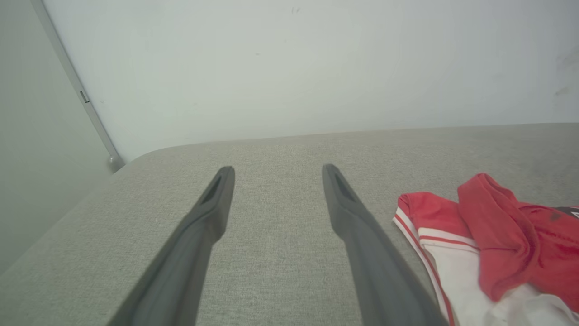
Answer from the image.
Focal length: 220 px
Who's farther from the camera here, pixel (376, 244) or pixel (527, 83)? Reply in plain English. Pixel (527, 83) is farther.
Along the viewing direction, how far away is pixel (238, 30)? Round it. Reply in plain English. Close to 56 centimetres.
Depth reading at pixel (518, 255)? Round it. Reply in plain English. Pixel (518, 255) sits about 15 centimetres away.
Seen from the camera, which is farther off, pixel (480, 62) or pixel (482, 141)? Reply in plain English. Pixel (480, 62) is further away.
How far back from the lens is pixel (163, 122)? Round it. Reply in plain English. Around 71 centimetres.
